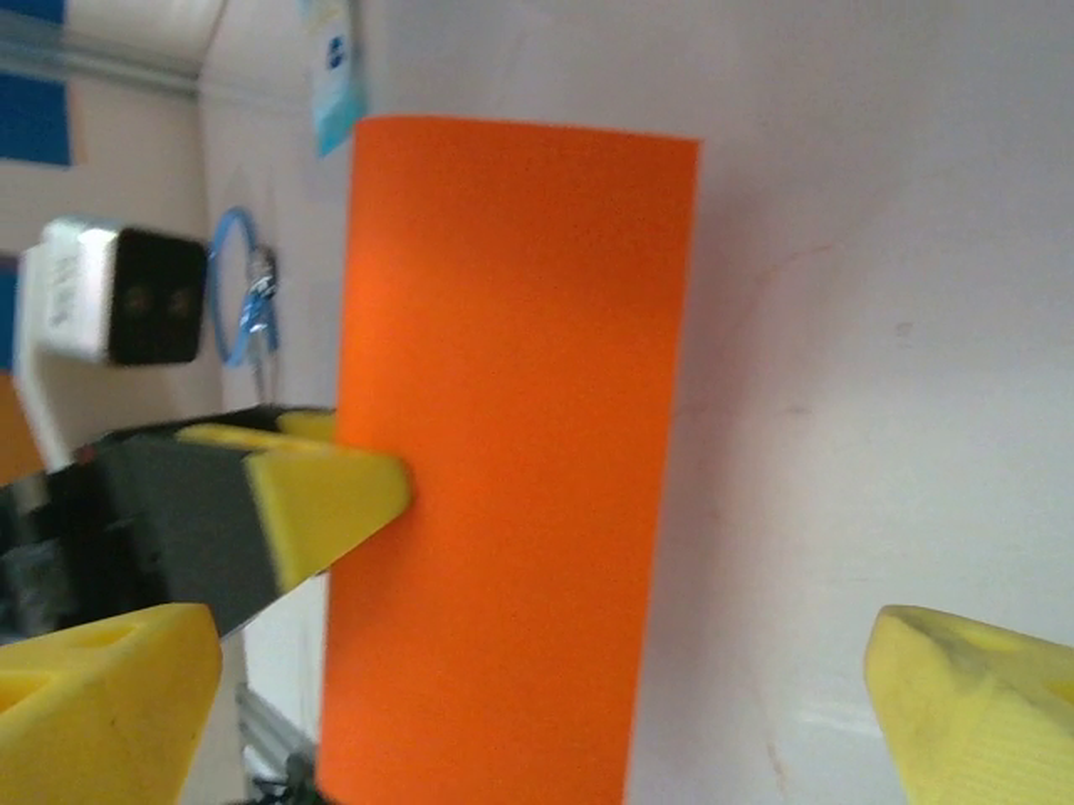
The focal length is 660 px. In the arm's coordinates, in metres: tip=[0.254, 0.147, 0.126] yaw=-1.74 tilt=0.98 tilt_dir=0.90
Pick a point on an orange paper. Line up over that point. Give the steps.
Orange paper: pixel (510, 451)
Where the gripper would land: (907, 522)
Gap right in the image ~ -0.065 m
Gap up in the image ~ 0.017 m
Image right, in the arm's axes = (cos(yaw), sin(yaw)) = (cos(-1.74), sin(-1.74)) = (-0.168, -0.986)
Image up, in the arm's axes = (-sin(yaw), cos(yaw)) = (0.986, -0.168)
Move = gap right * image right + gap up * image up = -0.065 * (-0.168, -0.986) + 0.017 * (0.986, -0.168) = (0.028, 0.061) m
Target = tip + move = (0.254, 0.147) + (0.028, 0.061) = (0.282, 0.208) m
Length of the move = sqrt(0.028**2 + 0.061**2) = 0.067 m
Already lined up (within 0.02 m)? 0.067 >= 0.02, so no
